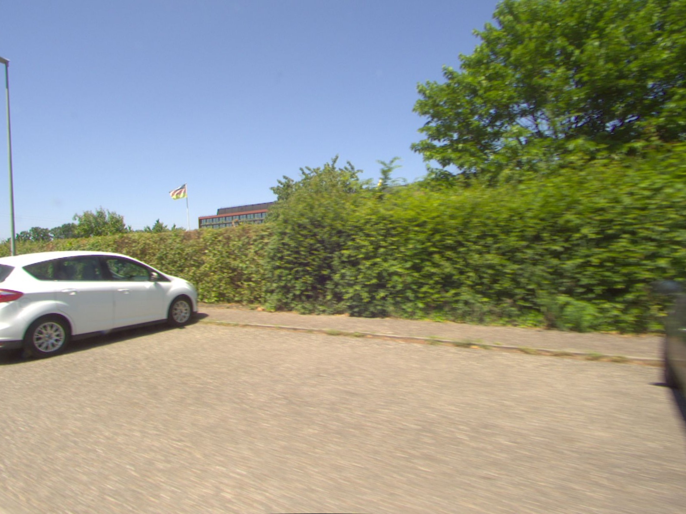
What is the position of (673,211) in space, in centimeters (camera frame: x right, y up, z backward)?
(479, 63, -646)

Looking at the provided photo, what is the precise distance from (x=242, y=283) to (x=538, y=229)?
6.99 meters

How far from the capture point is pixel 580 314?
670 cm

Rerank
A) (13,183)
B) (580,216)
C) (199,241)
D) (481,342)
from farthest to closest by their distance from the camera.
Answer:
(13,183) > (199,241) > (580,216) > (481,342)

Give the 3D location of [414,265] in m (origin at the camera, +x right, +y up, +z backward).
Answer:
(1.38, -0.17, -8.34)

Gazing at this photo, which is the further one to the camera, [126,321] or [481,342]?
[126,321]

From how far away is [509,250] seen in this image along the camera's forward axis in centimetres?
750

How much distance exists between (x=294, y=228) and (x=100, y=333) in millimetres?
4492

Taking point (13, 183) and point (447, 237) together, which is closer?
point (447, 237)

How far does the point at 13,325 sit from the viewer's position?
5858mm

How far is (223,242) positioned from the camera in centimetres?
1083

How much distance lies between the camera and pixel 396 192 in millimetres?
9601

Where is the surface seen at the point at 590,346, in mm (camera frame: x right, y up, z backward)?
(3402, -1186, -6008)

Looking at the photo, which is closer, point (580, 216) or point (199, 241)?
point (580, 216)

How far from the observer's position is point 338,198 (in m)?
9.81

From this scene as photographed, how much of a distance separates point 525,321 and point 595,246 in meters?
1.56

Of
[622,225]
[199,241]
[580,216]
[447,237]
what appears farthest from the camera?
[199,241]

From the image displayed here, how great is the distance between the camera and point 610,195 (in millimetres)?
6847

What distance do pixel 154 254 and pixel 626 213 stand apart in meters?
11.5

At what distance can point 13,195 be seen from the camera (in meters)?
14.5

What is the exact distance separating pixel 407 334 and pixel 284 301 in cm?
373

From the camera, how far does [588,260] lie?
6.88 metres

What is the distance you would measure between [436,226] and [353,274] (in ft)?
6.29
